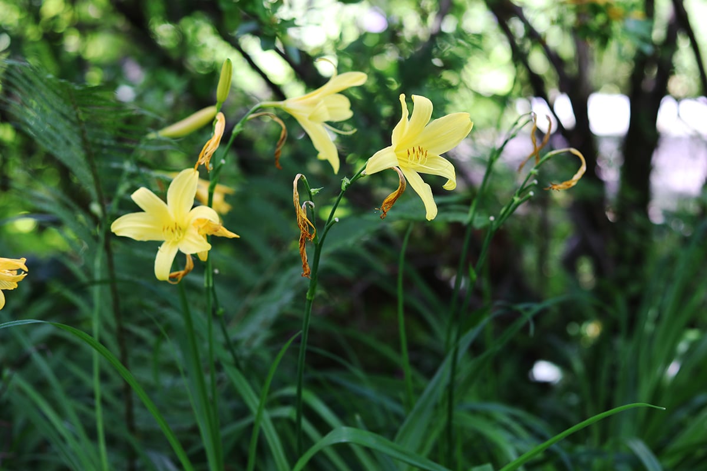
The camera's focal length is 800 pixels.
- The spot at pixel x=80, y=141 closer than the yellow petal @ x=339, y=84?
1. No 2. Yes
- 1
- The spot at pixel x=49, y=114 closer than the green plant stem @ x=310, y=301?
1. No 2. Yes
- 1
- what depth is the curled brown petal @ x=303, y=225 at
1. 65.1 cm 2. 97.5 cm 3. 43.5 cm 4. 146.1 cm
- 1
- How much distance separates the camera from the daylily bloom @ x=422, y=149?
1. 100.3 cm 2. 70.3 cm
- 2
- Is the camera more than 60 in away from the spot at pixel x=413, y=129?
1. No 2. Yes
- 1
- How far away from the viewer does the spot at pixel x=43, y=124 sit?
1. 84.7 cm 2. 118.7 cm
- 1
